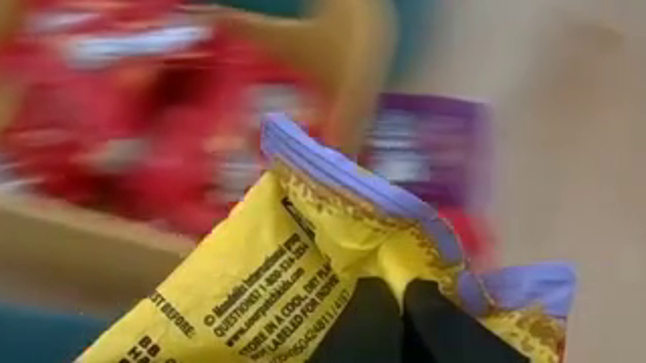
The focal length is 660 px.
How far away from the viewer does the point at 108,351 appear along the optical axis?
0.108m

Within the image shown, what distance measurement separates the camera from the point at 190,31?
28.5 cm

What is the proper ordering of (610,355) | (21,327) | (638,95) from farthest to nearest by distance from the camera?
(638,95), (610,355), (21,327)

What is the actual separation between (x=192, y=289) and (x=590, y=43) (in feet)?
1.064

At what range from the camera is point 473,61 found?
357mm

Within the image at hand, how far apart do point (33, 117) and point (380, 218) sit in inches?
9.21

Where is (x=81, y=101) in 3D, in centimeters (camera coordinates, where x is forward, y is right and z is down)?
(26.8, -9.7, -3.2)

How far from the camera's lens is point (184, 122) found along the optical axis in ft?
0.839

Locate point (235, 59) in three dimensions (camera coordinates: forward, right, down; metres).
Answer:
(0.268, -0.035, -0.049)

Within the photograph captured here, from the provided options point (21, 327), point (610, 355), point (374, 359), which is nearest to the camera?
point (374, 359)

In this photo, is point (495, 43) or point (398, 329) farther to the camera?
point (495, 43)

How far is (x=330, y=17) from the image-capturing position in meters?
0.275

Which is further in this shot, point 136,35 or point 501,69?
point 501,69

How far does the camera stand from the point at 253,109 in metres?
0.260

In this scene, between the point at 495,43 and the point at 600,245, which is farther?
the point at 495,43

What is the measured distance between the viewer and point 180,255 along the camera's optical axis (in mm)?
204

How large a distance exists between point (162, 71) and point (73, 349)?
0.367 feet

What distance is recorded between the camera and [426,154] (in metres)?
0.302

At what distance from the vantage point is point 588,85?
1.138 ft

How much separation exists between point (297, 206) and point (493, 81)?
26.2 centimetres

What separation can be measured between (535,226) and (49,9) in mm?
238

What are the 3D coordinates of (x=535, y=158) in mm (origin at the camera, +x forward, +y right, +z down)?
(317, 105, -11)

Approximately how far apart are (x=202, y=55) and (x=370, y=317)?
0.204 m
